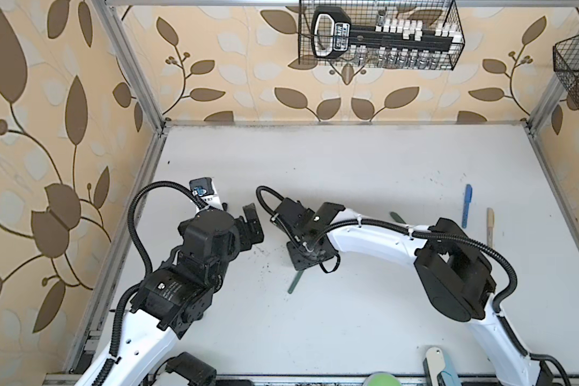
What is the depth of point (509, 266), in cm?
50.1
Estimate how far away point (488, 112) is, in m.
1.23
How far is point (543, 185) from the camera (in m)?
1.08
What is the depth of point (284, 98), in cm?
119.3
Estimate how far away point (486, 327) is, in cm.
57.4
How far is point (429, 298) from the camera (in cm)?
55.3
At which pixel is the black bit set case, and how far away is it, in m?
(387, 42), 0.846 m
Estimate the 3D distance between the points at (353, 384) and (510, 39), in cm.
91.5
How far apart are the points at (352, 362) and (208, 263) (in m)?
0.42
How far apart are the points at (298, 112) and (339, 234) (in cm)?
64.8
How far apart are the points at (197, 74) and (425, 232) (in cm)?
82.3
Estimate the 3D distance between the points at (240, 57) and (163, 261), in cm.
66.0
